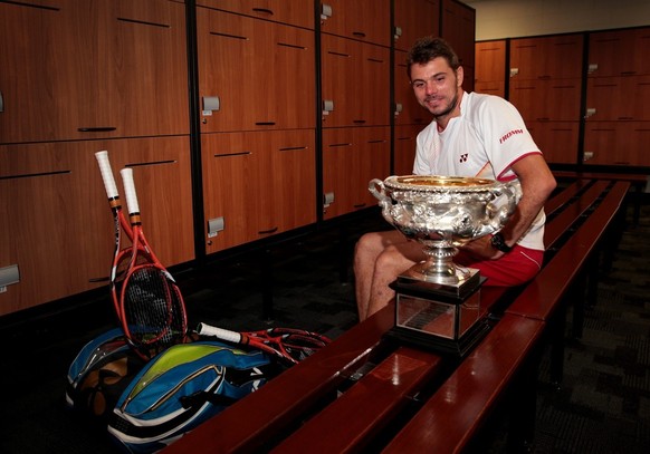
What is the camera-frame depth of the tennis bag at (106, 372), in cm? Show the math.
Edge pixels: (125, 337), (75, 412)
Real size parallel to the image plane ≈ 30.6 cm
Size in the image = √((125 - 75)² + (412 - 337)²) = 90 px
Focal length ≈ 540 px
Distance from the camera = focal length × real size / size in the image = 540 × 30.6 / 90 = 183.6 cm
